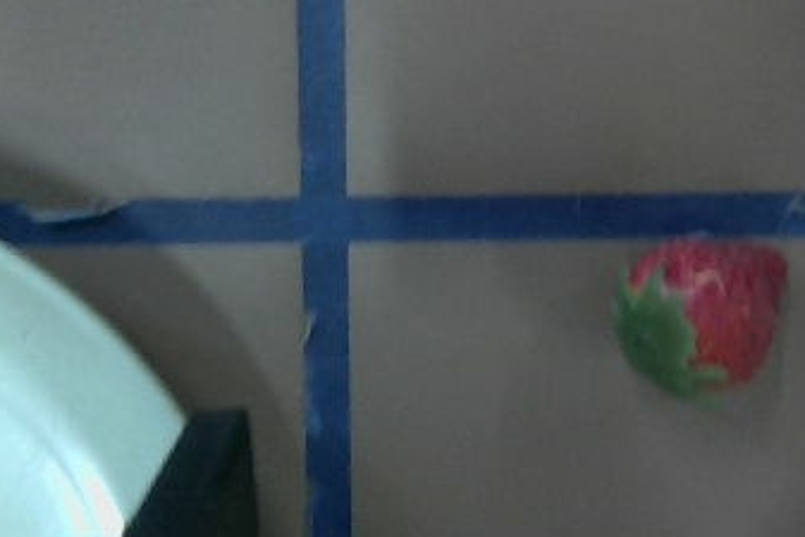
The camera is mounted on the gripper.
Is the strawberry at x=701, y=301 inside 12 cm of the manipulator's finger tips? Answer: Yes.
